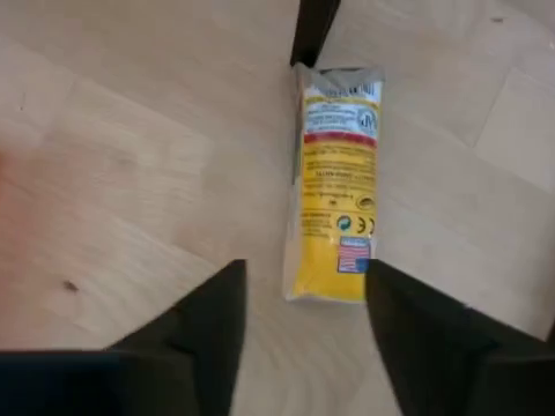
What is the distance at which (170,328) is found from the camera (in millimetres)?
64

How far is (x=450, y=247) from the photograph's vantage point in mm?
165

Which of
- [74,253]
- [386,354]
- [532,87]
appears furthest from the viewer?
[532,87]

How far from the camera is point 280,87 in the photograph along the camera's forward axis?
16.8 centimetres

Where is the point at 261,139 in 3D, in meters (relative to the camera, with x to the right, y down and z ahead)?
(-0.007, -0.030, 0.165)

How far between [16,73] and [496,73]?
8.54 inches

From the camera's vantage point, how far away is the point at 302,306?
158mm

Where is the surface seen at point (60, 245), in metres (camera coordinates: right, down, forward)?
(-0.091, 0.016, 0.154)

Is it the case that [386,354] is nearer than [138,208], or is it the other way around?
[386,354]

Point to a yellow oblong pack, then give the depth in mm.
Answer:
[334,184], 143 mm

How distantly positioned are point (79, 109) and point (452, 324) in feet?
0.537

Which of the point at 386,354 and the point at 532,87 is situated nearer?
the point at 386,354

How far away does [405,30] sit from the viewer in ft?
0.573

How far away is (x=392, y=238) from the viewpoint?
16.4 cm

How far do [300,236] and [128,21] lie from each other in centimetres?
12.3

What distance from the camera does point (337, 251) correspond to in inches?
5.52

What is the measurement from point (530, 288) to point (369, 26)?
0.138 m

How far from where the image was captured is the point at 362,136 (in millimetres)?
147
